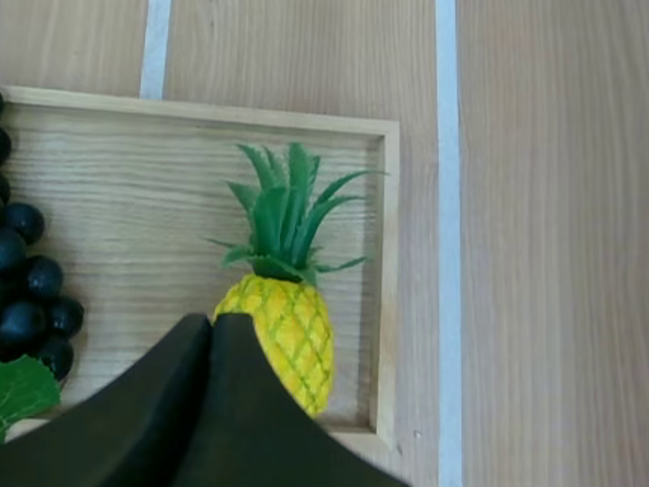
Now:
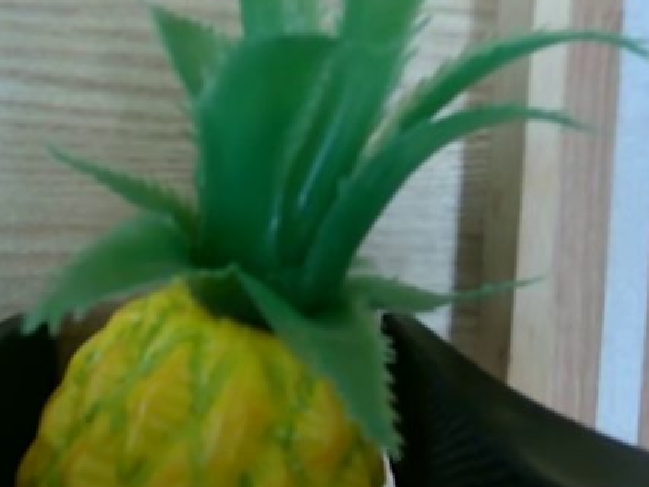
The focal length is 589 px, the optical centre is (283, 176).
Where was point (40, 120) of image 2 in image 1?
[188, 208]
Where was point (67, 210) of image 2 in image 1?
[197, 245]
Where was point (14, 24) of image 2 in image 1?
[180, 170]
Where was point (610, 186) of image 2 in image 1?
[437, 242]
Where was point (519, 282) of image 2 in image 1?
[384, 274]
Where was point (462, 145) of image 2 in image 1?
[363, 221]
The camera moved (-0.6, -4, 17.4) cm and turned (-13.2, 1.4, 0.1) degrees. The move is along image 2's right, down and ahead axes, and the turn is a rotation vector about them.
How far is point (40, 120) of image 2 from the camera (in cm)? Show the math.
Same point in image 1: (188, 208)
Lens distortion: small
Without the rotation = (188, 208) rotated by (13.2, -1.4, -0.1) degrees = (172, 71)
Disparity in x = 172 - 40 = 132 px
Pixels from centre = 172 - 283 = -111 px
Depth = (focal length · move right - pixels from centre · move ahead) / disparity = (589 · (-0.6) - (-111) · 17.4) / 132 = (-353.4 - (-1931.4)) / 132 = 1578 / 132 = 12.0 cm
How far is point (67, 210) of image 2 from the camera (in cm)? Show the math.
Same point in image 1: (197, 245)
Lens distortion: small
Without the rotation = (197, 245) rotated by (13.2, -1.4, -0.1) degrees = (182, 109)
Disparity in x = 182 - 67 = 115 px
Pixels from centre = 182 - 283 = -101 px
Depth = (focal length · move right - pixels from centre · move ahead) / disparity = (589 · (-0.6) - (-101) · 17.4) / 115 = (-353.4 - (-1757.4)) / 115 = 1404 / 115 = 12.2 cm
